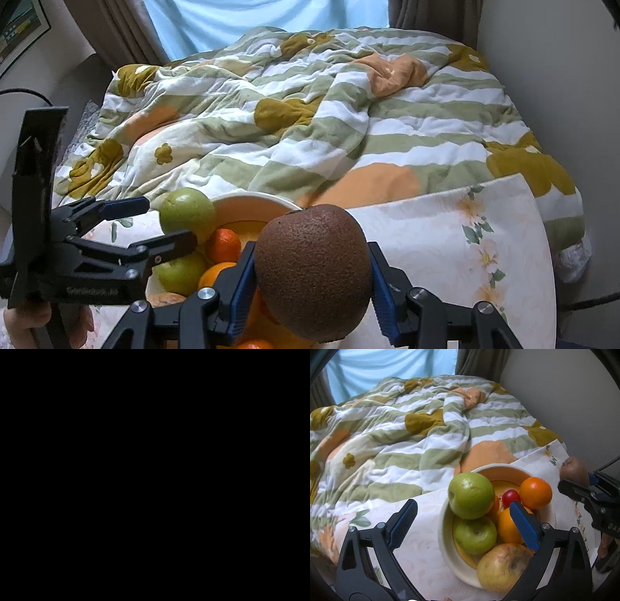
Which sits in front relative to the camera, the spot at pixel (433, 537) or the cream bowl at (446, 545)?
cream bowl at (446, 545)
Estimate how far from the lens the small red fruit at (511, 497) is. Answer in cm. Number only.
16.9
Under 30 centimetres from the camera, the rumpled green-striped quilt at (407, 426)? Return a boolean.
False
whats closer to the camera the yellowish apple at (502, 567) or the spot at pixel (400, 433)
yellowish apple at (502, 567)
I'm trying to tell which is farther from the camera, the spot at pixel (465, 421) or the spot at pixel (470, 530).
spot at pixel (465, 421)
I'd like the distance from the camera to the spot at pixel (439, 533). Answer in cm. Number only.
12.6
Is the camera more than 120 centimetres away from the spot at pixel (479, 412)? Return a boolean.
False
